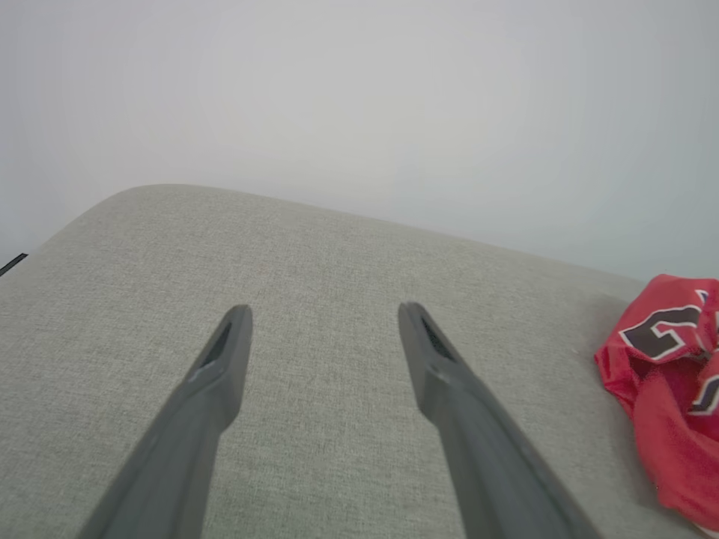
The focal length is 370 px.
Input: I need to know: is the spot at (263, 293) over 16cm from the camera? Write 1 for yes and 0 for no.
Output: 1
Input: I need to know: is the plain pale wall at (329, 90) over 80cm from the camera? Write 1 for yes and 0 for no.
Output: 0
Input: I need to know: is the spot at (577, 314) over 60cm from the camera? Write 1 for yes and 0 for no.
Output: 0
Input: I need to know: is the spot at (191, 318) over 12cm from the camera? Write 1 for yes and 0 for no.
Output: 1
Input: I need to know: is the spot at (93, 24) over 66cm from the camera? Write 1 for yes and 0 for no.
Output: 0
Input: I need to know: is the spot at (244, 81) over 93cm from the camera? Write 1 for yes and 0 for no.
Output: 0
